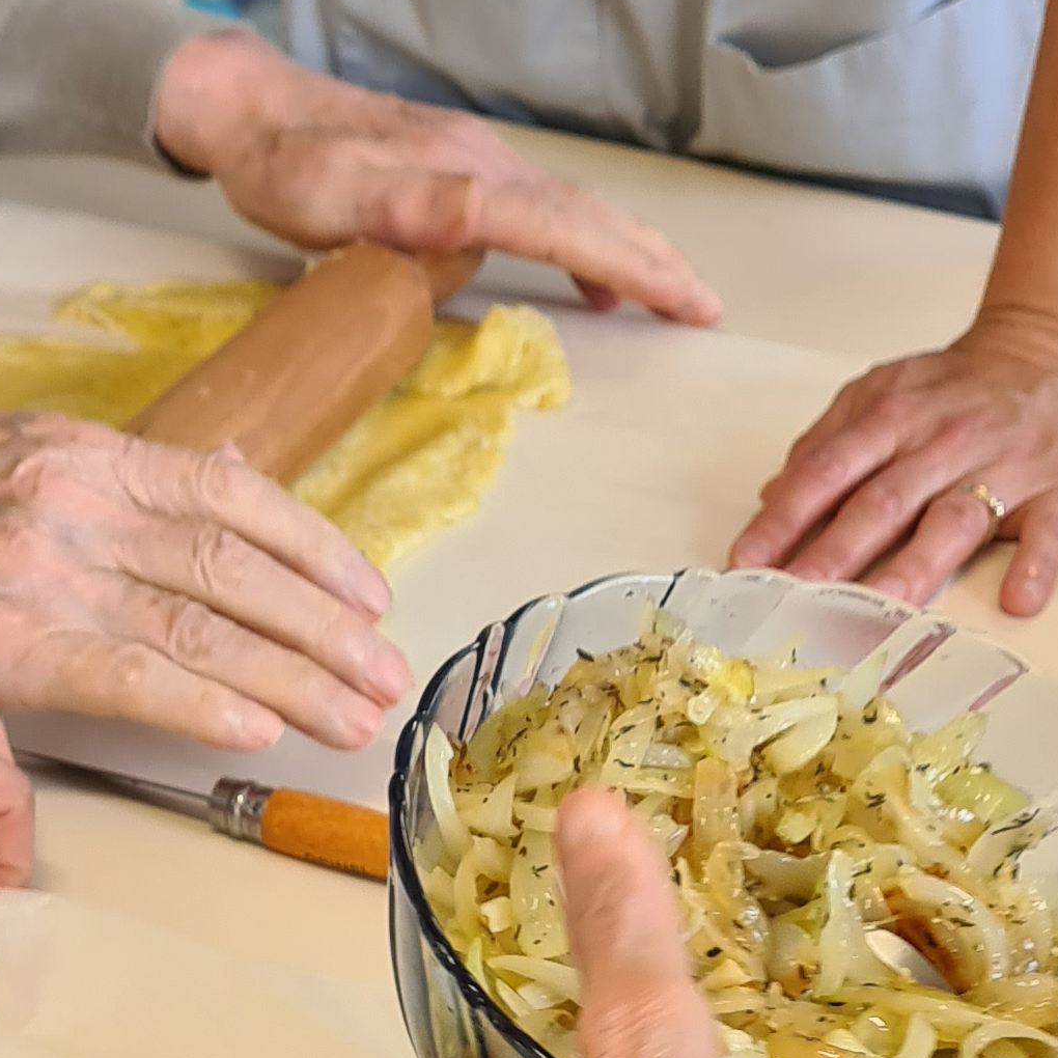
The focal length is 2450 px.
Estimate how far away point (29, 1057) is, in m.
0.700
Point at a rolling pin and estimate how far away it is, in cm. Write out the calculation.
Location: (312, 358)
Edges: (166, 442), (477, 254)
Apparent size = sqrt((477 - 166)^2 + (442 - 254)^2) = 363 px
Real size: about 13.8 cm
Distance from the camera = focal length * real size / apparent size = 2450 * 13.8 / 363 = 93.1 cm
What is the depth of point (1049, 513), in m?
0.892
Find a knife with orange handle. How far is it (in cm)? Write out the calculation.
Location: (260, 818)
Edges: (16, 752), (388, 846)
Apparent size = sqrt((388 - 16)^2 + (846 - 752)^2) = 384 px
Real size: about 12.1 cm
Distance from the camera = focal length * real size / apparent size = 2450 * 12.1 / 384 = 77.2 cm
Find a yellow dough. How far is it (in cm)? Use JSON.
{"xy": [186, 325], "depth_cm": 103.8}
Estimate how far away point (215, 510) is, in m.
0.808
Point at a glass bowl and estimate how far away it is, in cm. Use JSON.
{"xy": [926, 685], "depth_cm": 69.0}
